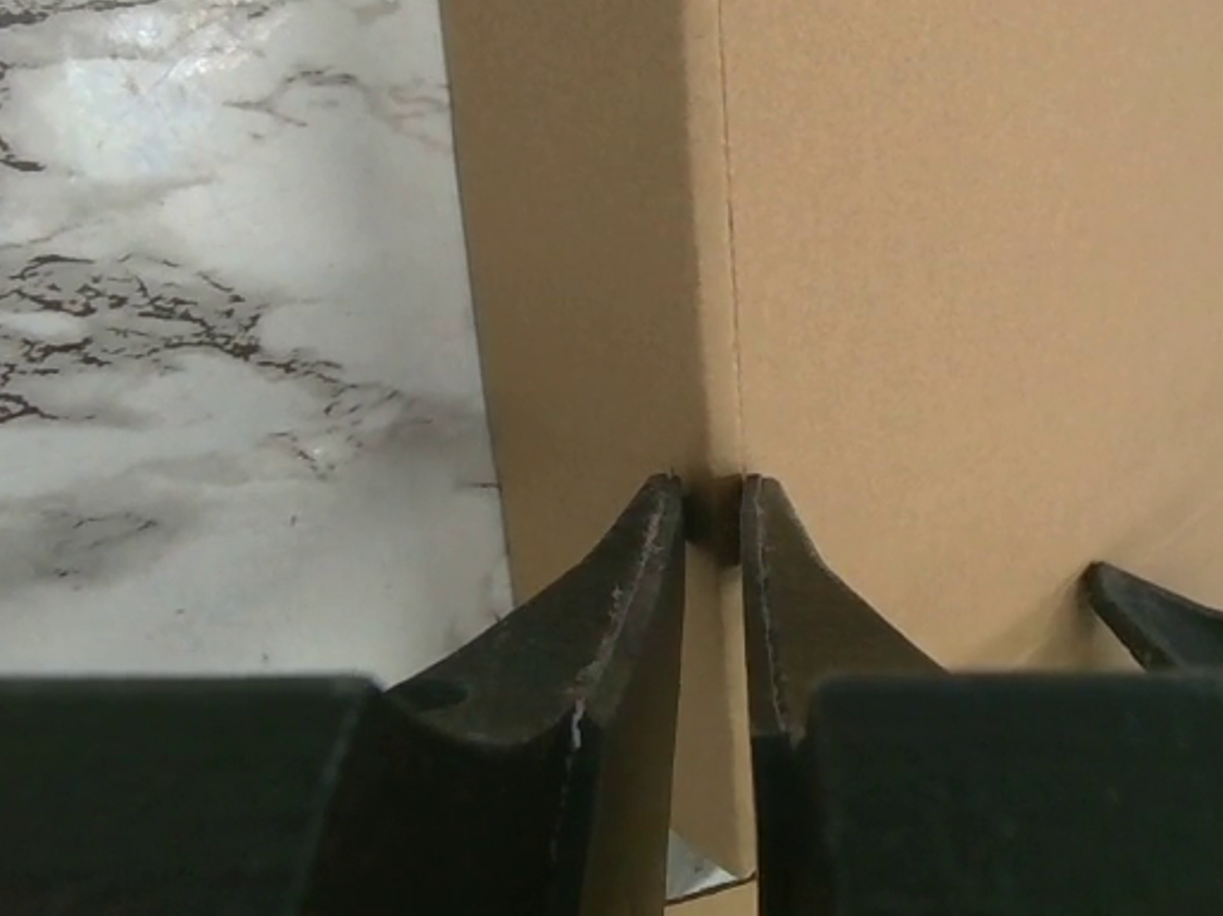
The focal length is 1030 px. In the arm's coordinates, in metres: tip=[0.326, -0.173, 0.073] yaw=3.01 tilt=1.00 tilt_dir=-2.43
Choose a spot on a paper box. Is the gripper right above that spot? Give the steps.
Paper box: pixel (1007, 139)
Going straight down, the gripper lands at: (564, 450)
Offset right in the image ≈ 0.065 m
Offset up in the image ≈ 0.052 m
Image right, in the arm's axes = (cos(yaw), sin(yaw)) = (cos(3.01), sin(3.01)) = (-0.991, 0.131)
Image up, in the arm's axes = (-sin(yaw), cos(yaw)) = (-0.131, -0.991)
Move = offset right × image right + offset up × image up = 0.065 × (-0.991, 0.131) + 0.052 × (-0.131, -0.991) = (-0.071, -0.043) m
Goal = tip + move = (0.326, -0.173) + (-0.071, -0.043) = (0.255, -0.216) m
Length of the move = √((-0.071)² + (-0.043)²) = 0.083 m
Lined up (within 0.02 m)? 0.083 ≥ 0.02, so no
